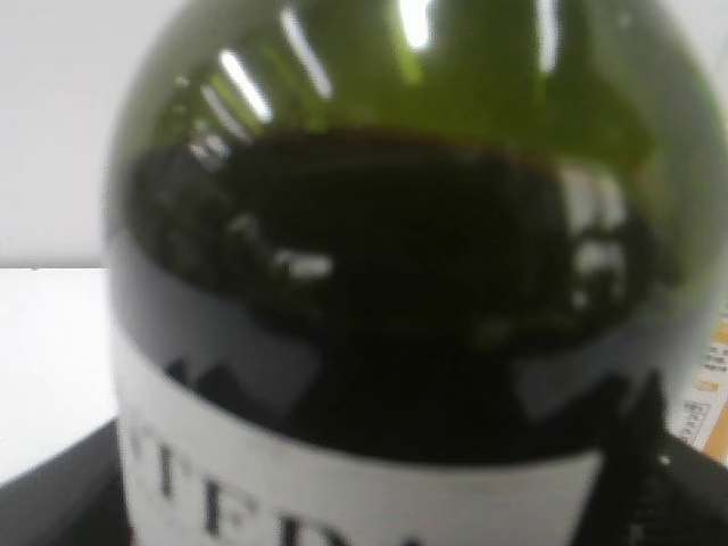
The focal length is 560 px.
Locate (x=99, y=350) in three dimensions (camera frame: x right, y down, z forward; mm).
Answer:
(-108, 38, 228)

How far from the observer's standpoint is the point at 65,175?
0.28 metres

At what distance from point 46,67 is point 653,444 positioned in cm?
27.9

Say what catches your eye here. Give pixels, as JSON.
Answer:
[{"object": "bottle", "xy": [398, 296]}]

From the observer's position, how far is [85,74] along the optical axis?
0.863ft

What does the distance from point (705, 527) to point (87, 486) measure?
77 mm

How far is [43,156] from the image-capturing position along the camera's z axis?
276mm

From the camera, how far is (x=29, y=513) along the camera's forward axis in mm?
65

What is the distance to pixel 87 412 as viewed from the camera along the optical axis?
0.650 feet

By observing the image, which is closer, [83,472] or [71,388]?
[83,472]

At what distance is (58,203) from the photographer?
28.8 cm

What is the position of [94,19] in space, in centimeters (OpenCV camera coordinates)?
(-12.2, -10.6, 25.3)

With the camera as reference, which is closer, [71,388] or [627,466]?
[627,466]

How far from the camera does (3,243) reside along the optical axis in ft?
0.94

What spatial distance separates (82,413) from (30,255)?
5.15 inches

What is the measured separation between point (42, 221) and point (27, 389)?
0.389ft

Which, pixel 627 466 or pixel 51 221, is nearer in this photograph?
pixel 627 466

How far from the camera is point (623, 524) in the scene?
0.09 metres
